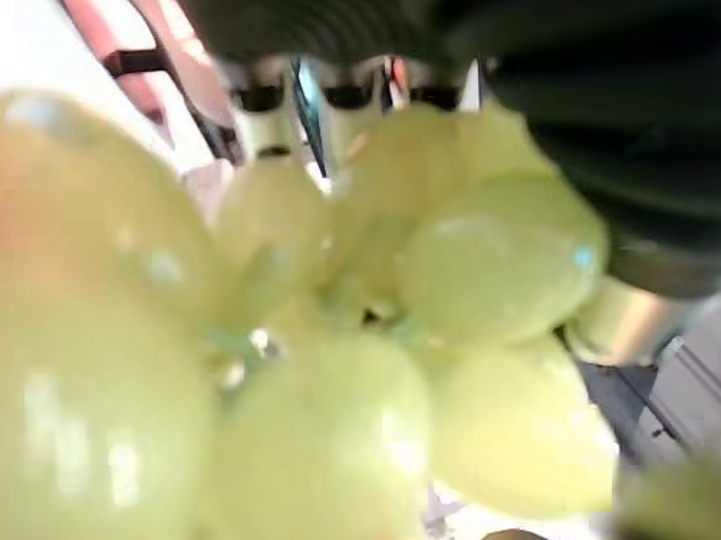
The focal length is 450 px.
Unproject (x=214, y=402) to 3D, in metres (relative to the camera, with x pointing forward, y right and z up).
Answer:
(0.074, -0.023, -0.022)

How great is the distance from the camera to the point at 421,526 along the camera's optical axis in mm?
76

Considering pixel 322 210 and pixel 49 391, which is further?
pixel 322 210

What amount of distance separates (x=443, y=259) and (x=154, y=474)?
0.053m

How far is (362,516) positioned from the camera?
0.223 ft

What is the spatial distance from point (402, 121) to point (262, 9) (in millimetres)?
32

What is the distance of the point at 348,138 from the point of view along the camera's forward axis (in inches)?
4.40

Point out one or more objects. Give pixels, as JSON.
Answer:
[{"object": "grapes", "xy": [312, 389]}]

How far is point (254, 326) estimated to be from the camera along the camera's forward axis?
0.082 m

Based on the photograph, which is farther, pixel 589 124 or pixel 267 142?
pixel 267 142

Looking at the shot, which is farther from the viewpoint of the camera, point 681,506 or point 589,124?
point 681,506

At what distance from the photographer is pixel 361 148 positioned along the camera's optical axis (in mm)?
96

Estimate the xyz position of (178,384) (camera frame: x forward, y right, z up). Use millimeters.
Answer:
(71, -28, -18)

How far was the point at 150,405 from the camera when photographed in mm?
68

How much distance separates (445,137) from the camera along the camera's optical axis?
8.8 centimetres

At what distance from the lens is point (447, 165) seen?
8.6 centimetres

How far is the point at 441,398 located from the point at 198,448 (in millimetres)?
40

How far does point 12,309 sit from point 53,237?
11mm
